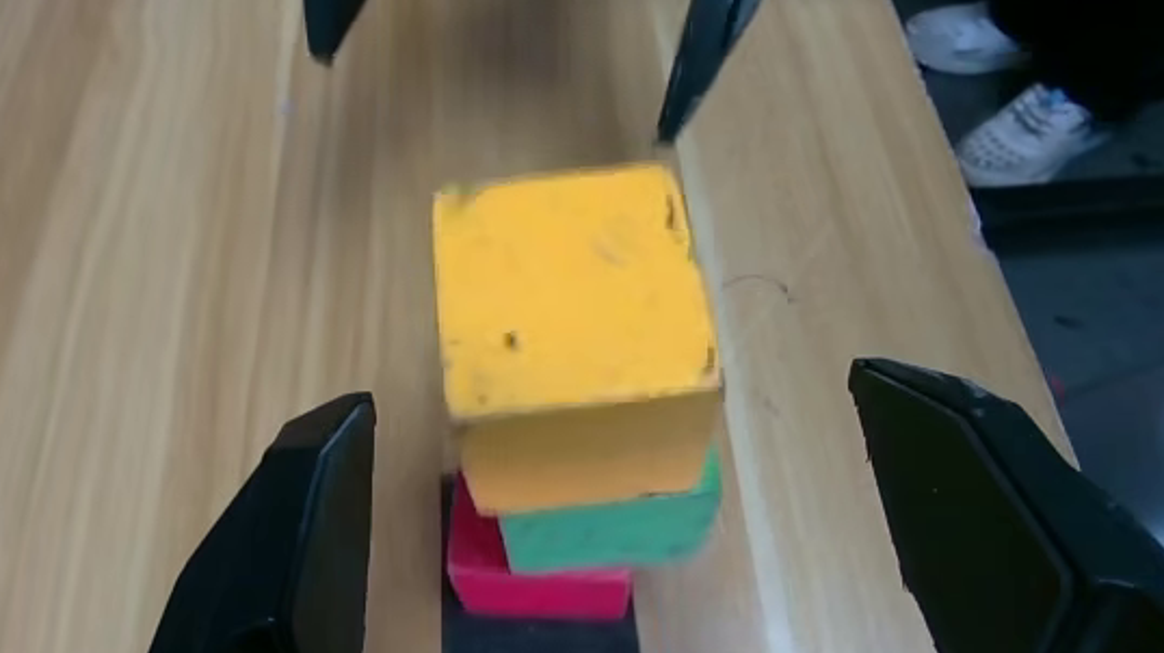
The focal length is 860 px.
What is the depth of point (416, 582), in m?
0.222
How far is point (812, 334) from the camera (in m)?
0.252
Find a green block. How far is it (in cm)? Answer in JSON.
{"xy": [647, 530], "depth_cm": 15.9}
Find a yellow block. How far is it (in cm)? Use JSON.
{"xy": [576, 323], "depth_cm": 11.7}
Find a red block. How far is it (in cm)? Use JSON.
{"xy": [490, 589], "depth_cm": 19.3}
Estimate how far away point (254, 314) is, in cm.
26.5
